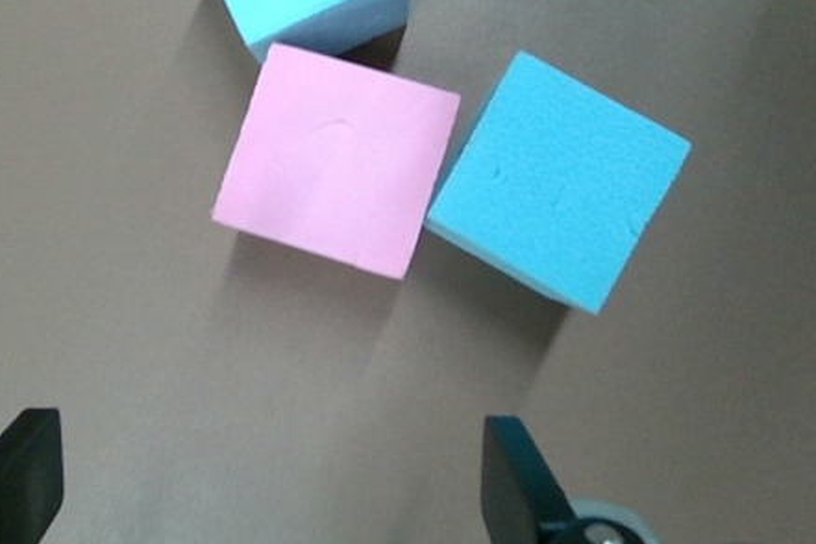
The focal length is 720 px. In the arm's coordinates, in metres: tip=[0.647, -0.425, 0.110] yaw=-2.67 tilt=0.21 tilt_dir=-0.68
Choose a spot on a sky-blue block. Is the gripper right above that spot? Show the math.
Sky-blue block: pixel (554, 191)
Going straight down, the gripper lands at: (318, 374)
Gap right in the image: about 0.078 m
Gap up in the image: about 0.063 m
Image right, in the arm's axes = (cos(yaw), sin(yaw)) = (cos(-2.67), sin(-2.67)) = (-0.891, -0.454)
Image up, in the arm's axes = (-sin(yaw), cos(yaw)) = (0.454, -0.891)
Move = gap right * image right + gap up * image up = 0.078 * (-0.891, -0.454) + 0.063 * (0.454, -0.891) = (-0.041, -0.092) m
New position = tip + move = (0.647, -0.425) + (-0.041, -0.092) = (0.606, -0.517) m
Distance to move = sqrt((-0.041)^2 + (-0.092)^2) = 0.101 m
Lined up (within 0.02 m)? 0.101 >= 0.02, so no
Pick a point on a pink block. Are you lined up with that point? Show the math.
Pink block: pixel (339, 150)
Going straight down, the gripper lands at: (318, 374)
Gap right in the image: about 0.014 m
Gap up in the image: about 0.078 m
Image right, in the arm's axes = (cos(yaw), sin(yaw)) = (cos(-2.67), sin(-2.67)) = (-0.891, -0.454)
Image up, in the arm's axes = (-sin(yaw), cos(yaw)) = (0.454, -0.891)
Move = gap right * image right + gap up * image up = 0.014 * (-0.891, -0.454) + 0.078 * (0.454, -0.891) = (0.023, -0.076) m
New position = tip + move = (0.647, -0.425) + (0.023, -0.076) = (0.670, -0.501) m
Distance to move = sqrt(0.023^2 + (-0.076)^2) = 0.079 m
Lined up (within 0.02 m)? 0.079 >= 0.02, so no
